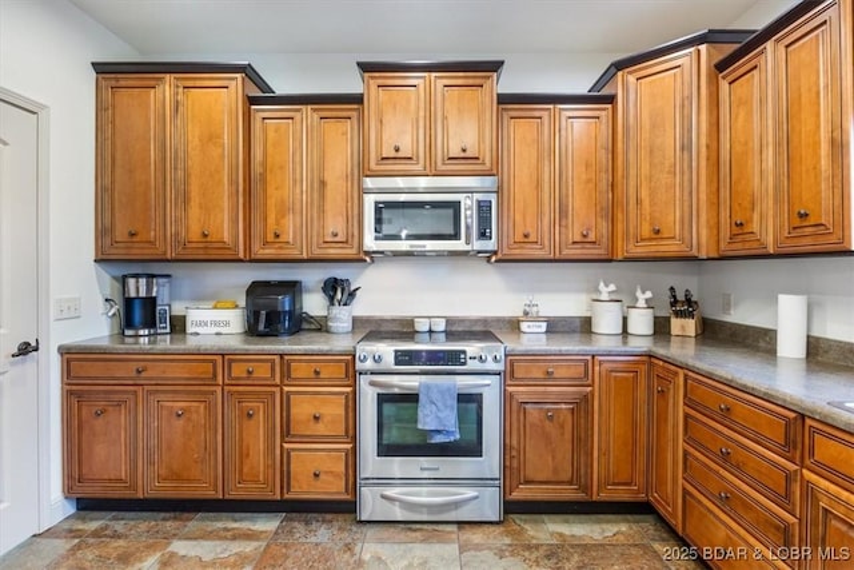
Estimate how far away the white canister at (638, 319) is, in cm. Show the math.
Endpoints: (640, 307), (640, 336)
Real size ≈ 18.7 cm
Size in pixels = 336 − 307 = 29 px
Focal length ≈ 440 px
Depth = focal length × real size ÷ size in pixels = 440 × 18.7 ÷ 29 = 283.7 cm
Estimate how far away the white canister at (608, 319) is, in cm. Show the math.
Endpoints: (606, 299), (606, 335)
Real size ≈ 23.0 cm
Size in pixels = 335 − 299 = 36 px
Depth = focal length × real size ÷ size in pixels = 440 × 23.0 ÷ 36 = 281.1 cm
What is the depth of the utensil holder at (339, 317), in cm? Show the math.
Endpoints: (339, 305), (339, 333)
Real size ≈ 18.6 cm
Size in pixels = 333 − 305 = 28 px
Depth = focal length × real size ÷ size in pixels = 440 × 18.6 ÷ 28 = 292.3 cm
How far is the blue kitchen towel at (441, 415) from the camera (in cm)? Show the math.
Endpoints: (437, 380), (439, 443)
Real size ≈ 32.9 cm
Size in pixels = √((439 − 437)² + (443 − 380)²) = 63 px
Depth = focal length × real size ÷ size in pixels = 440 × 32.9 ÷ 63 = 229.8 cm
